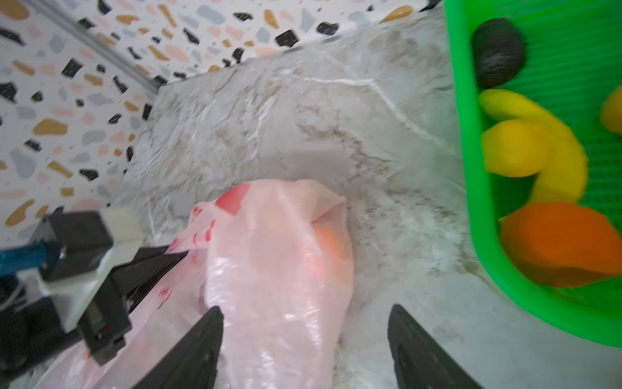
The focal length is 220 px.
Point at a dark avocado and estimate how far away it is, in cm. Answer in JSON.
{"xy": [497, 41], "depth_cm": 24.2}
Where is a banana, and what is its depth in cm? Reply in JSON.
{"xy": [560, 184], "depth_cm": 20.2}
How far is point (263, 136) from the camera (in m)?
0.44
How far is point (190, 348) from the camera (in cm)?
6.9
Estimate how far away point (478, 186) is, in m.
0.18
